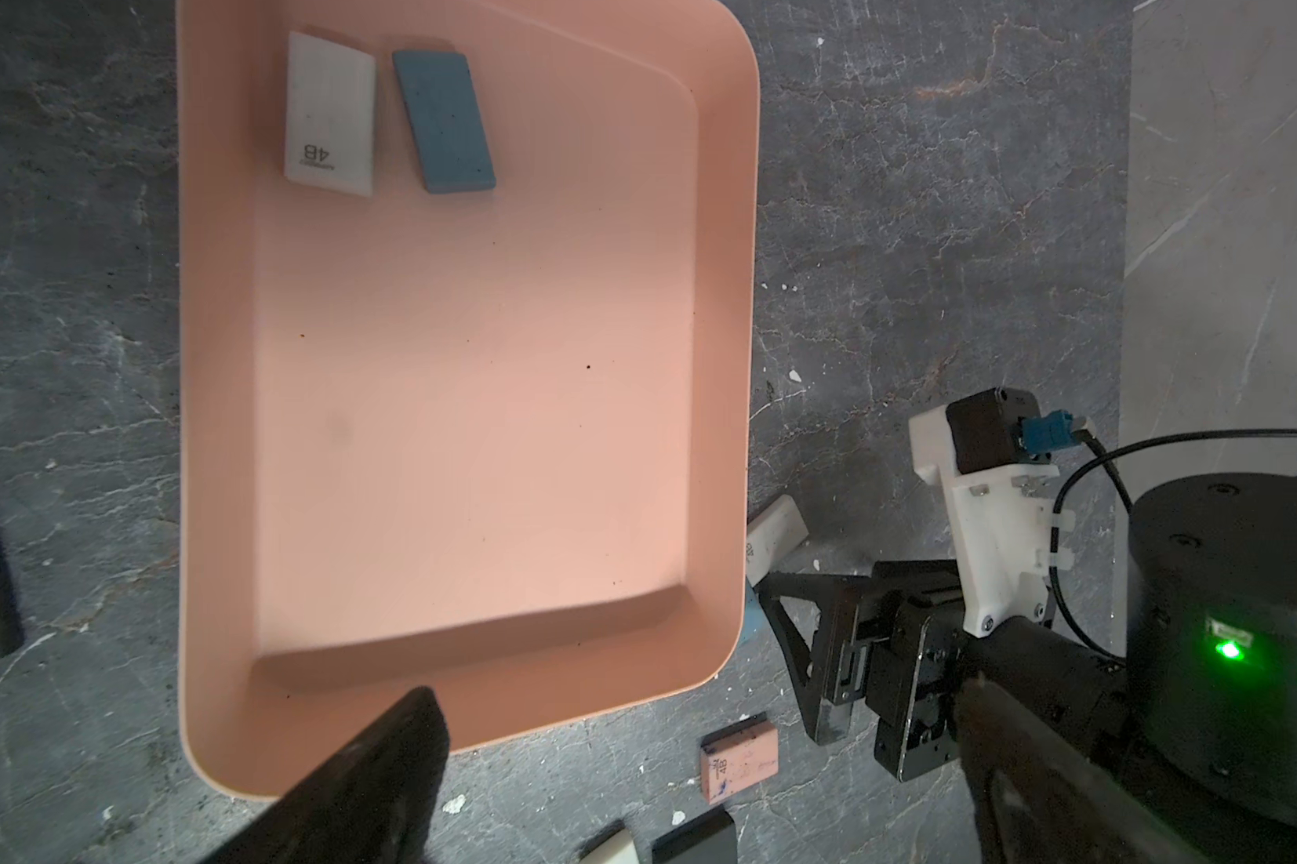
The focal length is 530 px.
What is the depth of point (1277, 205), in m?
0.43
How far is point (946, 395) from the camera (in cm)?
36.1
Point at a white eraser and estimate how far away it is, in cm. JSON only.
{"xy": [328, 115], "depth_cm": 17.9}
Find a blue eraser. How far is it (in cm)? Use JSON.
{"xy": [444, 121], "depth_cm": 19.3}
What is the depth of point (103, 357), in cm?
16.1
